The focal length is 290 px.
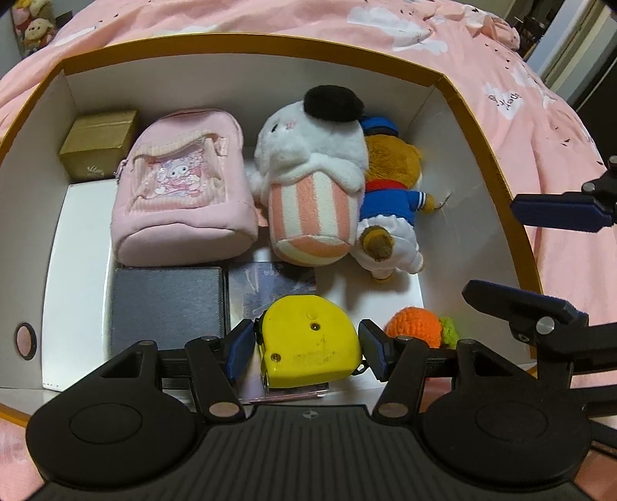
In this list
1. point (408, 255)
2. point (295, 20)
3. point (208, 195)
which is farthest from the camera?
point (295, 20)

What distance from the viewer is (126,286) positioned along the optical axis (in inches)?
5.84

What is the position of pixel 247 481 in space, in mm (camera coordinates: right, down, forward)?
(-11, 40, 39)

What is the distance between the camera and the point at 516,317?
8.8 centimetres

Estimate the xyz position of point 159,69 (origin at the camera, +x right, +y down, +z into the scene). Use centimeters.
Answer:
(-10.2, -12.9, 14.6)

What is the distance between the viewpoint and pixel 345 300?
20.9 cm

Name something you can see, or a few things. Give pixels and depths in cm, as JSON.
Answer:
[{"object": "yellow tape measure", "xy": [308, 340], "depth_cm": 13.4}]

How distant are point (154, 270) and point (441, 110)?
0.761 ft

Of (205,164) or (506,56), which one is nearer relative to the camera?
(205,164)

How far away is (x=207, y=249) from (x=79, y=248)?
100mm

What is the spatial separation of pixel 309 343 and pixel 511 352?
11.7 cm

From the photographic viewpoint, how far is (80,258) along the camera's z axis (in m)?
0.148

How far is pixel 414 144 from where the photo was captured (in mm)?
227

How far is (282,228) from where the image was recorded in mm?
158

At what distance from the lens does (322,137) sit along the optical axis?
0.508 feet

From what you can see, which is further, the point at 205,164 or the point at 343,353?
the point at 205,164

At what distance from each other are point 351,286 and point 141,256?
0.482 ft

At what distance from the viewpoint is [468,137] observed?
0.163 meters
